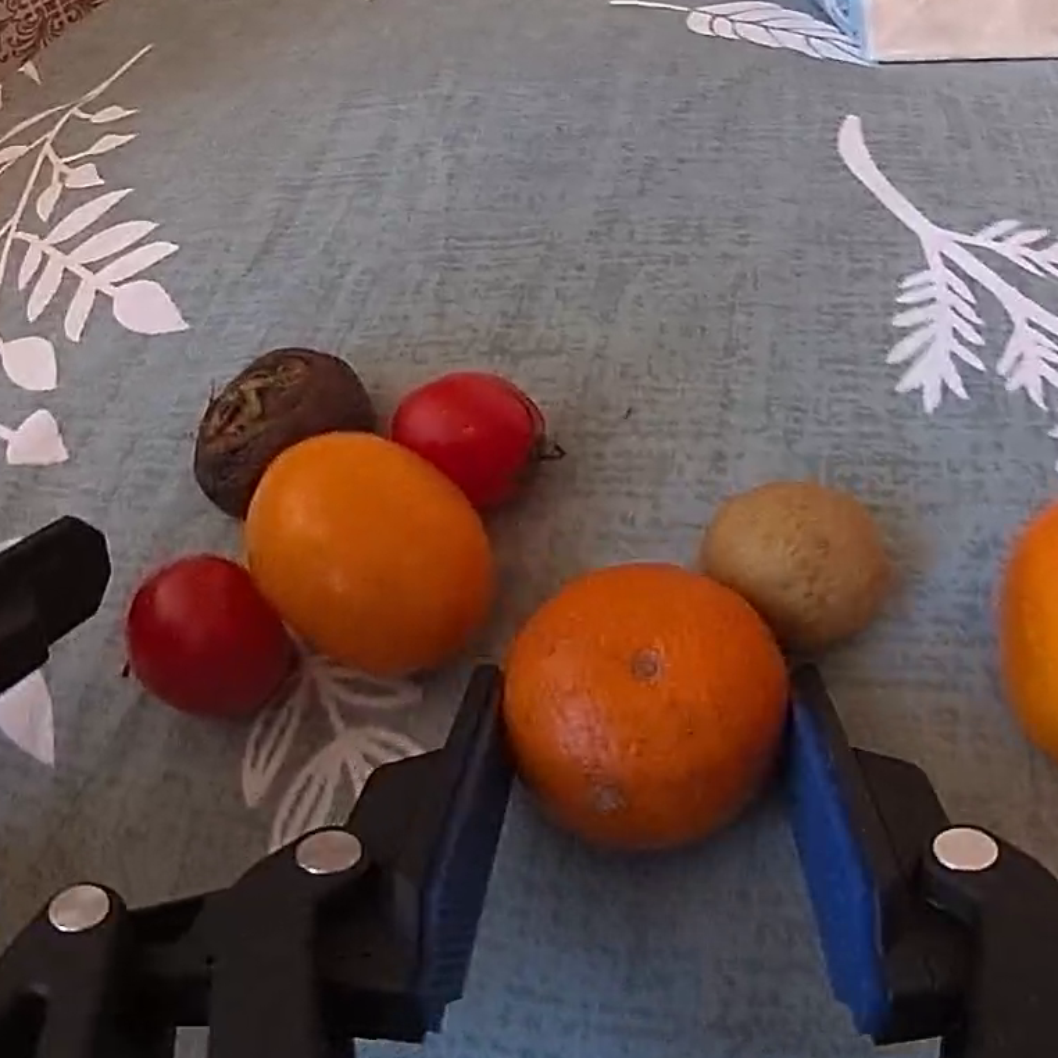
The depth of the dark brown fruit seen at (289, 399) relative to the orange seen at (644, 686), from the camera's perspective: farther.
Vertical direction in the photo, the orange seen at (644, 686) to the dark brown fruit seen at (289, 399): up.
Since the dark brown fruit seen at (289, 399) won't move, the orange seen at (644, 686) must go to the left in the image to meet it.
